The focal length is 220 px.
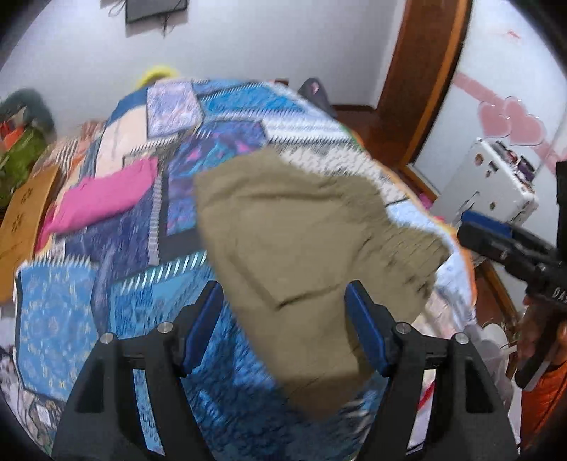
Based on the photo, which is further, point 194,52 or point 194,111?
point 194,52

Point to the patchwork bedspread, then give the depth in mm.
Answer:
(106,312), 173 mm

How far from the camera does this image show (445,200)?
0.839 meters

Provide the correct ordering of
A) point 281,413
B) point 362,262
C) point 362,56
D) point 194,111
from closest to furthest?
1. point 281,413
2. point 362,262
3. point 194,111
4. point 362,56

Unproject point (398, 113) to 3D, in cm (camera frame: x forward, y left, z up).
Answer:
(176.5, -115.4, 118.1)

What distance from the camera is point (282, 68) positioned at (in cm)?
139.8

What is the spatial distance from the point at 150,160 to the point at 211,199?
30.4cm

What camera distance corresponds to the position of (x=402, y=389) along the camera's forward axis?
0.143 ft

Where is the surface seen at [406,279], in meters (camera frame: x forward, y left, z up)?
(0.141, -0.091, -0.037)

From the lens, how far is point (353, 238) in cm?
16.8

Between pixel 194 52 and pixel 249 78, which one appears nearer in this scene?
pixel 194 52

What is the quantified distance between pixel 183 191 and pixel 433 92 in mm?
1398

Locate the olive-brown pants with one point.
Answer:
[291,248]

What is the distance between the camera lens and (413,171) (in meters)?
1.279

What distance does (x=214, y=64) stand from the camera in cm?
115.1

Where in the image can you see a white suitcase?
(489, 184)

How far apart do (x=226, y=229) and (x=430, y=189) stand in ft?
4.756

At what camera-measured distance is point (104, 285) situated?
0.194 meters

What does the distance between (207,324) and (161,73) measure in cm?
163.3

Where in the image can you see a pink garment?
[103, 199]

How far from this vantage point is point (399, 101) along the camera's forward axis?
1.698m
